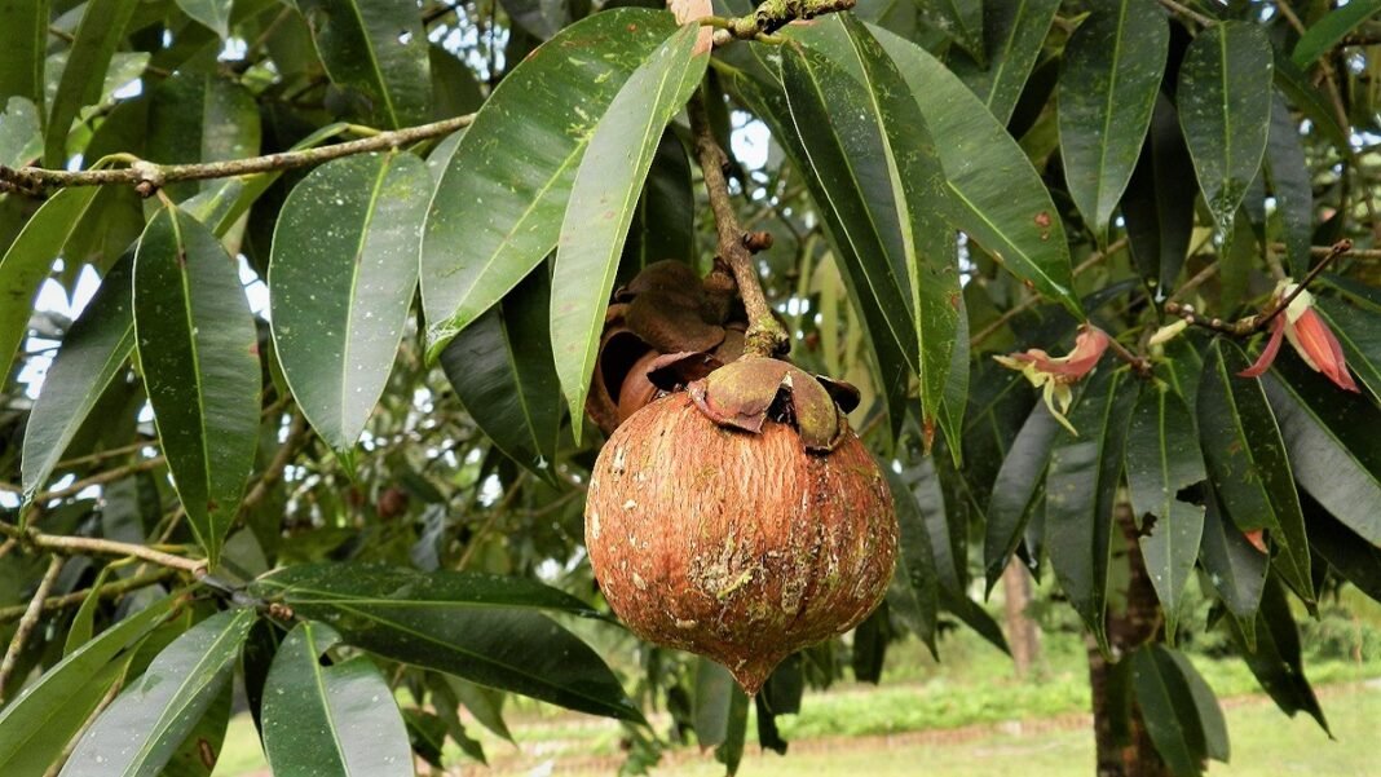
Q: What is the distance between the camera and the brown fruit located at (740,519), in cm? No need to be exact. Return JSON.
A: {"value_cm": 61}
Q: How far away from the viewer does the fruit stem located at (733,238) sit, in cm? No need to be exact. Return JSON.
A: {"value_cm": 66}
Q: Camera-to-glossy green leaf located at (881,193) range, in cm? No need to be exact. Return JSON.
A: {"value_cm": 66}
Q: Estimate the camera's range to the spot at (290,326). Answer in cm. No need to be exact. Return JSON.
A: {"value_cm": 68}
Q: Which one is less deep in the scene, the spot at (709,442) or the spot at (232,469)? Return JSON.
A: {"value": "spot at (709,442)"}
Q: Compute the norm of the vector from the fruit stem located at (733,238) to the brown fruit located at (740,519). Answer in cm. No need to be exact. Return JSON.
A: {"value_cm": 11}
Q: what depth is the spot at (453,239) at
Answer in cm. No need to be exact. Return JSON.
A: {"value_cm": 64}
